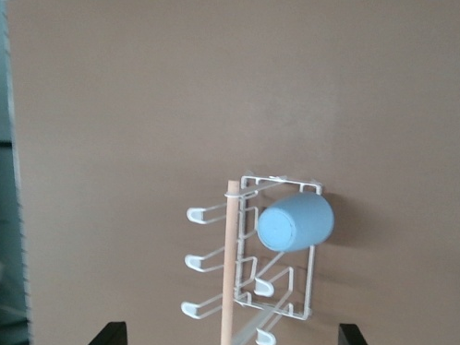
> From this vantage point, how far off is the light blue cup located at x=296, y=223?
About 0.421 m
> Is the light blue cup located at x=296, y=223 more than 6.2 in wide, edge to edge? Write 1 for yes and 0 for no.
0
